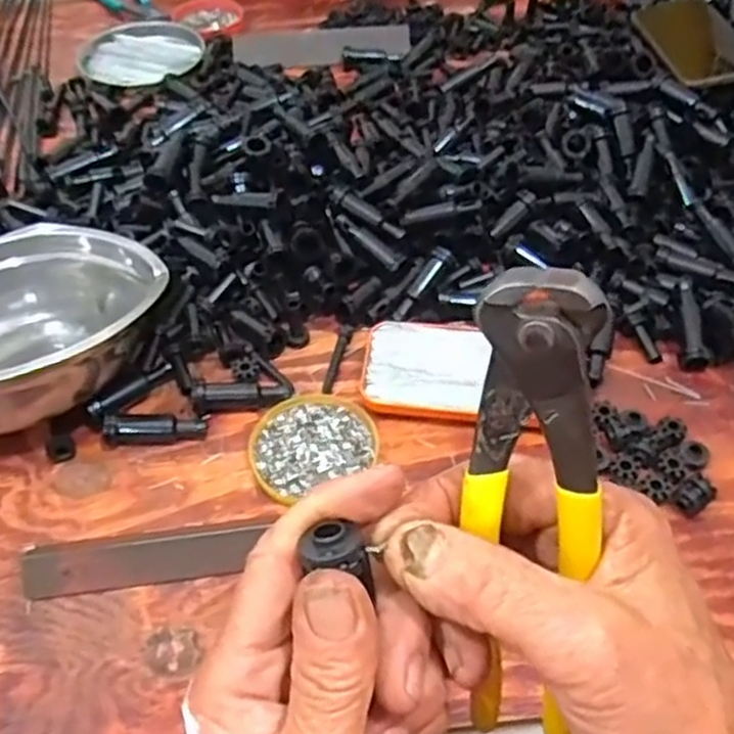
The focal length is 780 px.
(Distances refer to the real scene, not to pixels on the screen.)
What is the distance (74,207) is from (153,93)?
0.718 feet

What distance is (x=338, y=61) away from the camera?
2.804 ft

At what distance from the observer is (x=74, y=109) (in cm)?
80.0

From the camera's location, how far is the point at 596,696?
19.6 cm

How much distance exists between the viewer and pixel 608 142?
680 millimetres

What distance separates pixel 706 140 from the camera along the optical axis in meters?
0.70

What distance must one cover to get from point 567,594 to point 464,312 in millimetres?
389

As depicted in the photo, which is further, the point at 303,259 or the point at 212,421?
the point at 303,259

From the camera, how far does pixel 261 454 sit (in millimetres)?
511

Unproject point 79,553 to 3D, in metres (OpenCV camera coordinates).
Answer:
(-0.171, 0.111, 0.460)

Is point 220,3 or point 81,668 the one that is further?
point 220,3

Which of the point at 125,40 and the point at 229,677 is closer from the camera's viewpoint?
the point at 229,677

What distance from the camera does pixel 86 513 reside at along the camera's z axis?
1.627 ft

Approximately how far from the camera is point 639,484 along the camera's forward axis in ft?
1.63

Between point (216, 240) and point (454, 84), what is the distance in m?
0.34

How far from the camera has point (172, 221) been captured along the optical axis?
63.3 cm

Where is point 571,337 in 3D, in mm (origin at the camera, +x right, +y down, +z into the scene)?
(51, -7, 194)

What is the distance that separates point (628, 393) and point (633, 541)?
1.142ft

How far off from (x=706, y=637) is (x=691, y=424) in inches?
13.78

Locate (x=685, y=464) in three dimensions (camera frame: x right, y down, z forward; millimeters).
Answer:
(205, 63, 501)

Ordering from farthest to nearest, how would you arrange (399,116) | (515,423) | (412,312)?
1. (399,116)
2. (412,312)
3. (515,423)

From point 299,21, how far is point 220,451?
0.64m

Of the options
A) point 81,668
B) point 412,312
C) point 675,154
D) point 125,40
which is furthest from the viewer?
point 125,40
